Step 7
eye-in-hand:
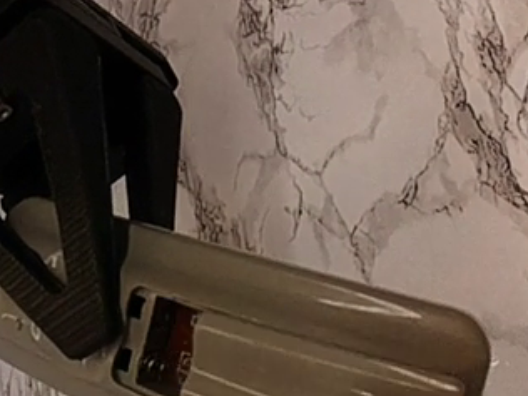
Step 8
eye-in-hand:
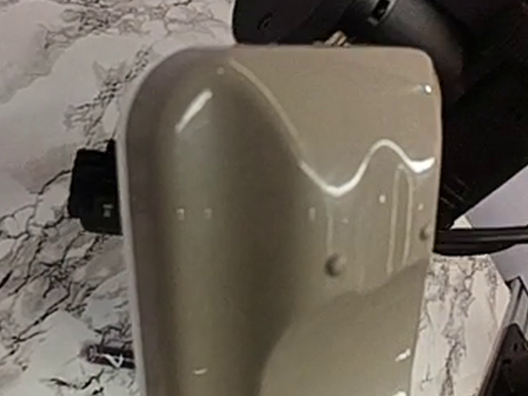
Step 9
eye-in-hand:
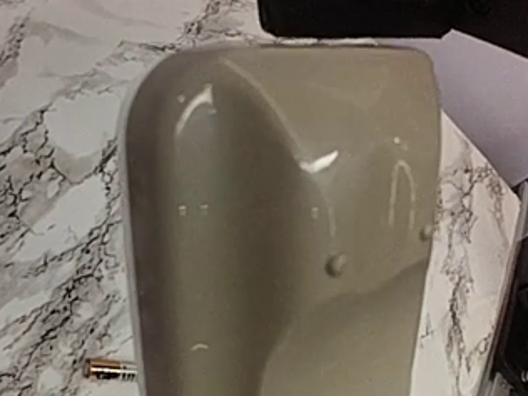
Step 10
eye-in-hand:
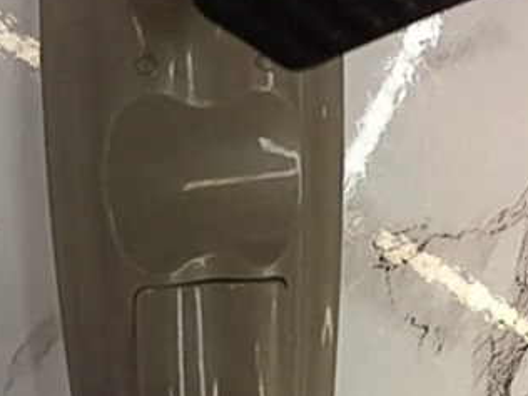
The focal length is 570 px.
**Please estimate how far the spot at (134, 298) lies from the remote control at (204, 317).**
About 1.1 cm.

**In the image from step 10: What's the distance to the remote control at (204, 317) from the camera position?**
Roughly 8.1 cm from the viewpoint.

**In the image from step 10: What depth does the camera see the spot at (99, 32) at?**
Depth: 7.5 cm.

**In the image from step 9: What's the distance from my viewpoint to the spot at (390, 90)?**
Around 6.8 cm.

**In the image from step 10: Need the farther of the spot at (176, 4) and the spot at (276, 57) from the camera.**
That would be the spot at (176, 4).

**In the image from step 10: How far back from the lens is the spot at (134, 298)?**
It's 8.0 cm away.

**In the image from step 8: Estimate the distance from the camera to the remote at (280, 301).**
It's 6.3 cm away.

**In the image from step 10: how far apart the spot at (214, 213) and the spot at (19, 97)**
About 4.3 cm.

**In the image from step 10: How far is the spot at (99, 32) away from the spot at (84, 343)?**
I'd say 4.9 cm.

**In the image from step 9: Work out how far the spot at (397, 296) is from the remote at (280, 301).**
Looks like 2.1 cm.

